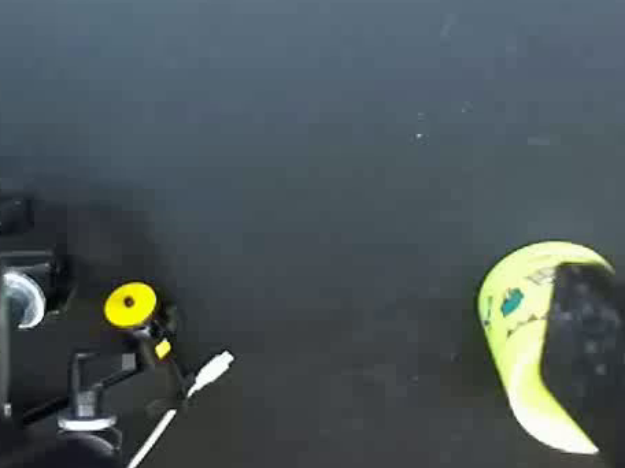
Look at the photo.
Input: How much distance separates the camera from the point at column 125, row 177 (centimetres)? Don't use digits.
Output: Sixty-three centimetres
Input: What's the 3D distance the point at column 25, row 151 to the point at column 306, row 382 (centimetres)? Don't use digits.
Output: Twenty-five centimetres
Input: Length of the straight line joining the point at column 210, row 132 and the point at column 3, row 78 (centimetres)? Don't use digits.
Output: Thirteen centimetres
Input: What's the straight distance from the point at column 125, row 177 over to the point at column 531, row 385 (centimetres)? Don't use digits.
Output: Twenty-six centimetres
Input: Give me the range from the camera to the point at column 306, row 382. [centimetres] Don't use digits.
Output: Seventy-one centimetres
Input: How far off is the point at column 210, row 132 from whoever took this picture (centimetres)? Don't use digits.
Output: Sixty-two centimetres
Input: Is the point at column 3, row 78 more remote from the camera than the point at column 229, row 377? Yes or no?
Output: No
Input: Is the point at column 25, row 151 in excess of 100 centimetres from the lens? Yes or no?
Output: No
